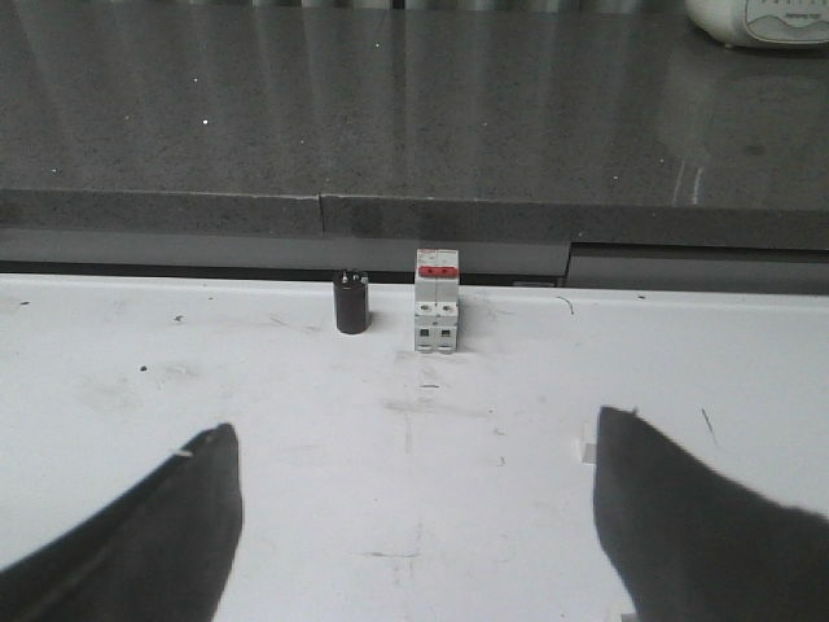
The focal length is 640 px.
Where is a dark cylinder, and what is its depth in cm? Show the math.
Position in the image: (350, 281)
Edges: (349, 269), (352, 333)
Size in pixels = sqrt((352 - 349)^2 + (333 - 269)^2) = 64 px
Actual size: about 5.7 cm
Distance from the camera = focal length * actual size / size in pixels = 640 * 5.7 / 64 = 57.0 cm
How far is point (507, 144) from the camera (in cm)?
64.1
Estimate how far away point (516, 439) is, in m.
0.47
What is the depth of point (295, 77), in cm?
78.7
